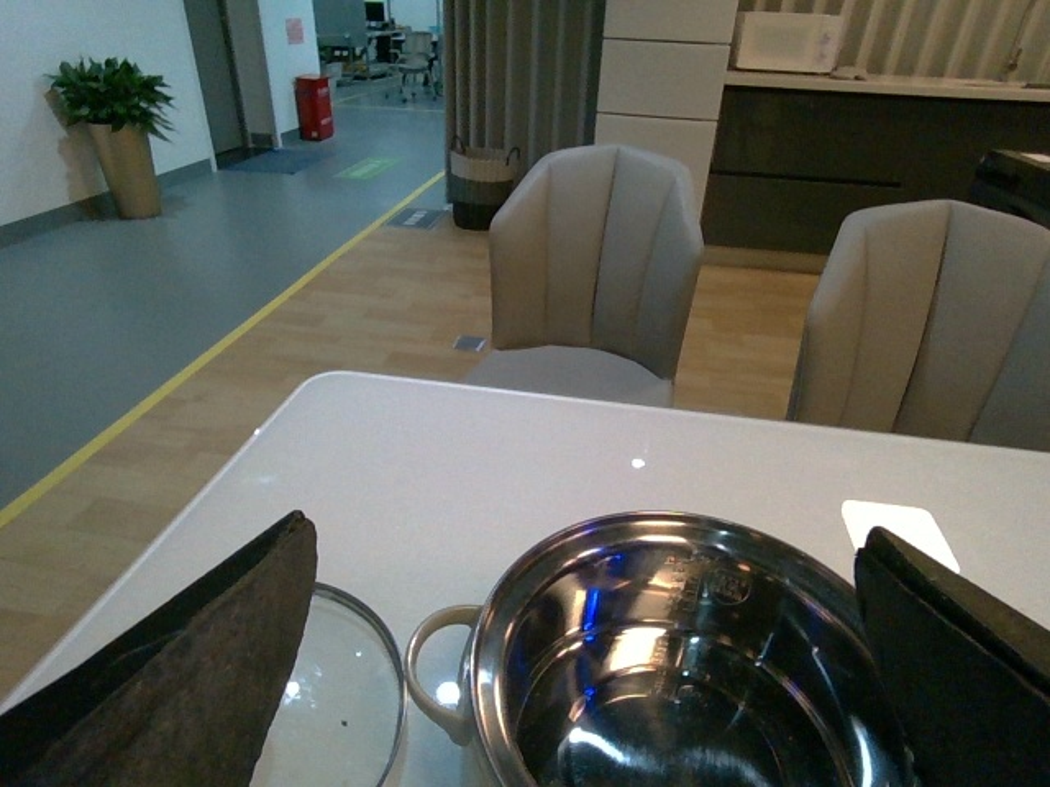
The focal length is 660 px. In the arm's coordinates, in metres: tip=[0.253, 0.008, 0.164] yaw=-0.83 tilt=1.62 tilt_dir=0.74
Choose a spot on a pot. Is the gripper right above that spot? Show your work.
Pot: at (747, 532)
Spot straight below the gripper: below the picture
Error right in the picture ~ 0.137 m
Error up in the picture ~ 0.242 m
Picture right, in the arm's axes = (cos(yaw), sin(yaw)) = (cos(-0.83), sin(-0.83)) = (0.675, -0.738)
Picture up, in the arm's axes = (-sin(yaw), cos(yaw)) = (0.738, 0.675)
Move = error right * picture right + error up * picture up = 0.137 * (0.675, -0.738) + 0.242 * (0.738, 0.675) = (0.271, 0.062) m
New position = tip + move = (0.253, 0.008) + (0.271, 0.062) = (0.524, 0.070) m
Length of the move = sqrt(0.271**2 + 0.062**2) = 0.278 m
Lined up (within 0.02 m)? 0.278 >= 0.02, so no
